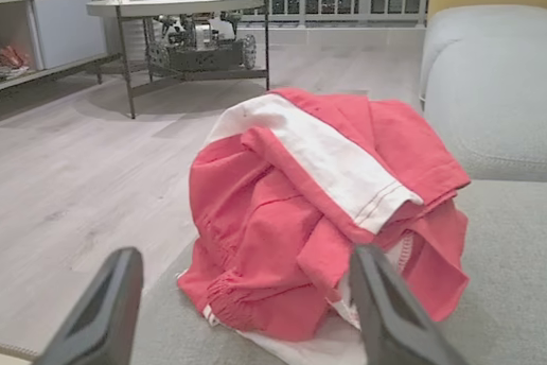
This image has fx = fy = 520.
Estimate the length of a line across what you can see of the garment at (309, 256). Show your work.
Actual span ≈ 19.4 cm
Opposite edges: (257, 341), (404, 104)
Span in pixels = √((404 - 257)² + (341 - 104)²) = 279 px
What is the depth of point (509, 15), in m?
1.992
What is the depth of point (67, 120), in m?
2.132
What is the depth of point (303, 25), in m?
3.613
